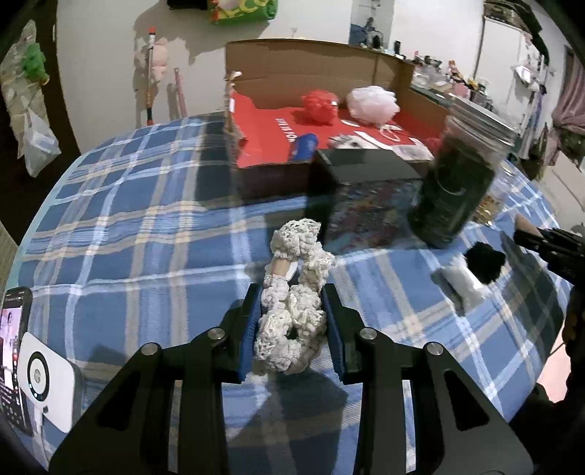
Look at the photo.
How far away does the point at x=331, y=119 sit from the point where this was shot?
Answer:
31.1 centimeters
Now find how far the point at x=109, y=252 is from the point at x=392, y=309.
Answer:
23.1 centimeters
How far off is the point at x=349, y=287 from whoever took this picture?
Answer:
14.8 centimeters
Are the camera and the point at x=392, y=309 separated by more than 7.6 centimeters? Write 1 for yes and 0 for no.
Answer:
1
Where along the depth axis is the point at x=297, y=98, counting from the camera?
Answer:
36.5 centimeters
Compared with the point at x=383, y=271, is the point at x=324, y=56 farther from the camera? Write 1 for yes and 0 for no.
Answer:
1
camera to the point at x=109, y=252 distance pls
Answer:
15.0 centimeters
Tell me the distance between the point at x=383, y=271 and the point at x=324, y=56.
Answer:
37.7 centimeters
